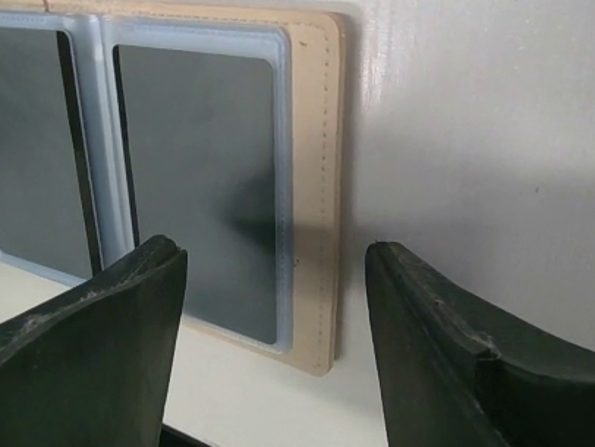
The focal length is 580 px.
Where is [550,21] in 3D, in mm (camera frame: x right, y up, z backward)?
(52, 41, -115)

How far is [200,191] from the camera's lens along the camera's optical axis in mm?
167

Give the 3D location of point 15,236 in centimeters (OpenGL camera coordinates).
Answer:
(-10.5, -0.5, -21.3)

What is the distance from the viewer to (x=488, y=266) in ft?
0.47

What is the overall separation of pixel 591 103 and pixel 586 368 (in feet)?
0.23

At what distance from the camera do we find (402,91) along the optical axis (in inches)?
5.31

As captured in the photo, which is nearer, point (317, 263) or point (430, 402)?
point (430, 402)

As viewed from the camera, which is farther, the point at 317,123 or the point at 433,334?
the point at 317,123

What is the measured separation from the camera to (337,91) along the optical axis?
0.449ft

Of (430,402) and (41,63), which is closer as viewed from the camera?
(430,402)

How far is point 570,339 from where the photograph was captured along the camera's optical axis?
5.52 inches

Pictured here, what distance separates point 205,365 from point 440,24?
0.459 ft

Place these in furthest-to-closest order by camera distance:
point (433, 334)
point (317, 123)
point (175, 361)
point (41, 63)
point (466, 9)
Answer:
1. point (175, 361)
2. point (41, 63)
3. point (317, 123)
4. point (466, 9)
5. point (433, 334)

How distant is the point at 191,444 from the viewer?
0.762ft

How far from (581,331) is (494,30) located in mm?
73

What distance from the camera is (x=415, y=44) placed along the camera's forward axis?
5.09 inches

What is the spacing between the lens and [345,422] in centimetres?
18.6

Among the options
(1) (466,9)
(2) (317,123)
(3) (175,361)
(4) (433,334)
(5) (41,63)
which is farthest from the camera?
(3) (175,361)

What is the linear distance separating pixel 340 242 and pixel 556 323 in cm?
5.6

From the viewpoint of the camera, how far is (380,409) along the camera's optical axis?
0.581 ft

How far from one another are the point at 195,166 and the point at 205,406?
98mm

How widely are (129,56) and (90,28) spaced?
1.6 cm

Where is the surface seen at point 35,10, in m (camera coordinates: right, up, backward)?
(-0.082, 0.067, -0.174)
